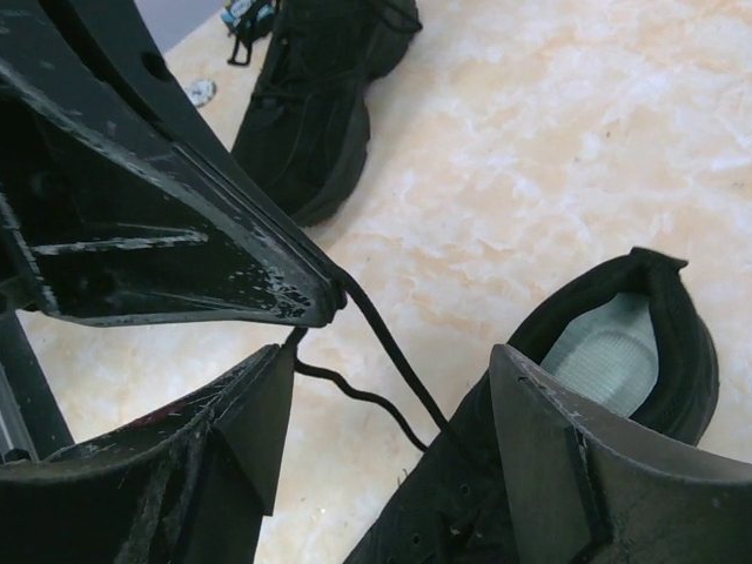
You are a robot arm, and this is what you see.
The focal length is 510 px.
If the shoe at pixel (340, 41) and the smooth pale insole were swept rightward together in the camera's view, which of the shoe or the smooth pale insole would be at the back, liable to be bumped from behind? the shoe
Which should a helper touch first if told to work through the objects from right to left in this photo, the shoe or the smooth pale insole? the smooth pale insole
